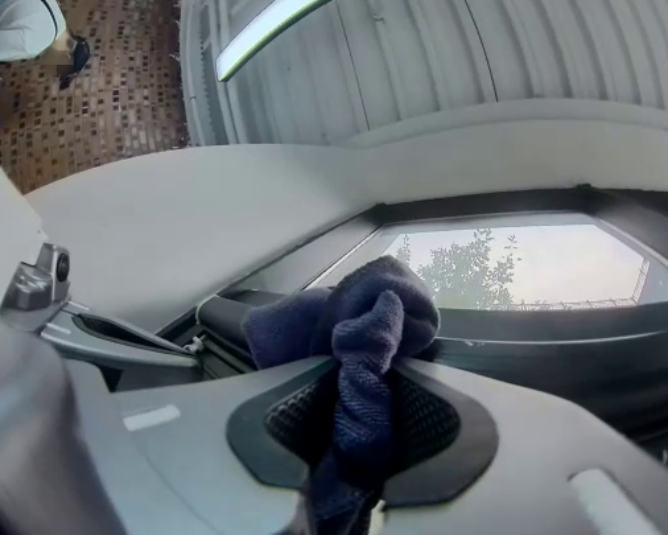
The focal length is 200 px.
[request] what's the real distance the dark blue cloth near (367, 322) to point (246, 131)
In meters, please. Tell me briefly.
[reply] Close to 1.760 m.
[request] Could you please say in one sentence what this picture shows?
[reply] A gripper with dark, textured pads is holding a bunched-up dark blue cloth in front of a pale, curved surface with a window-like panel.
[request] From the camera's point of view, which is nearer: the dark blue cloth near (367, 322) or point (326, 105)? Tell me briefly.
[reply] Should be the dark blue cloth near (367, 322).
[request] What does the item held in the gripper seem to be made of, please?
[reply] Soft, fuzzy fabric
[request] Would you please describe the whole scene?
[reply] A grey gripper with black textured pads holds a crumpled dark blue cloth near a smooth, pale surface with a dark-framed glassy panel that shows leafy branches and a bright sky. Behind it is a ribbed, light-coloured wall or shutter with a bright strip along it. In the top left corner, part of a person wearing a dark shoe can be seen on brown, brick-like paving.
